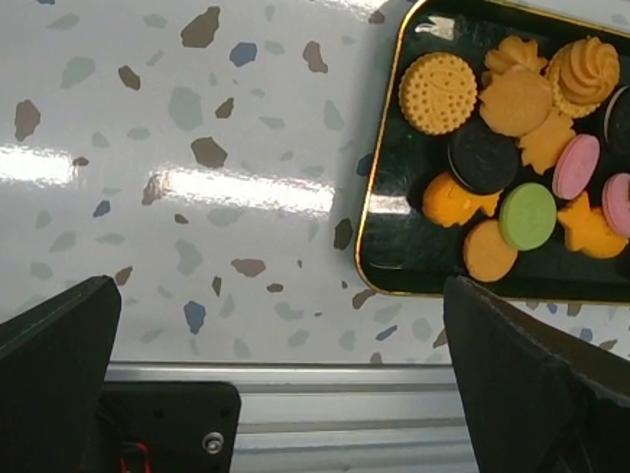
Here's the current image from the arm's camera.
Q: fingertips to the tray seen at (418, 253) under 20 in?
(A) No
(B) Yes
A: B
